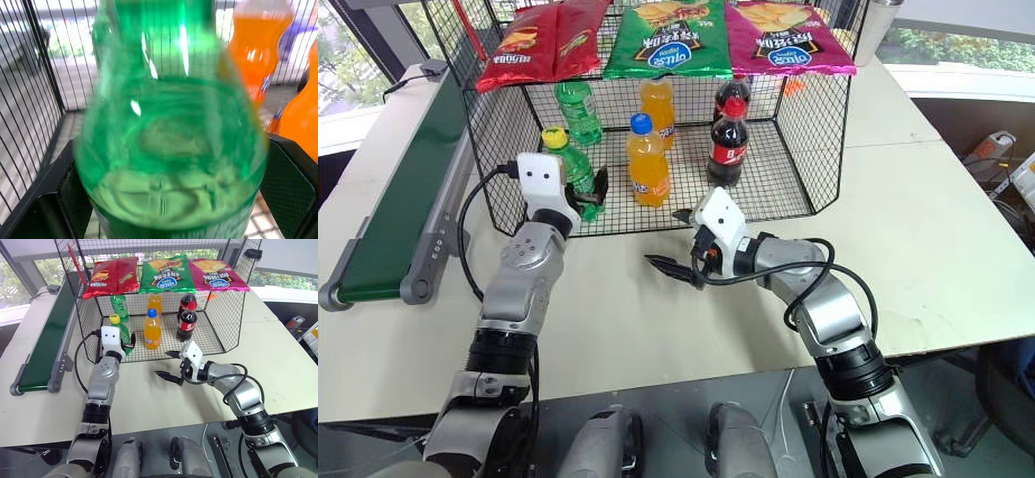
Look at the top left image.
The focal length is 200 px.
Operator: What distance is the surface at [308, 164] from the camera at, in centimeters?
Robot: About 6.4 centimeters
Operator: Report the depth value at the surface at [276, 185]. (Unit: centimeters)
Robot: About 7.3 centimeters
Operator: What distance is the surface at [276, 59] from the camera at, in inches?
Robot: About 8.0 inches
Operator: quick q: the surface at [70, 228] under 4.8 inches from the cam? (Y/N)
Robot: Y
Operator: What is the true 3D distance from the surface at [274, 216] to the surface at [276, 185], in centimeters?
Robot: About 1.2 centimeters
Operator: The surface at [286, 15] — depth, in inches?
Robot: About 7.0 inches
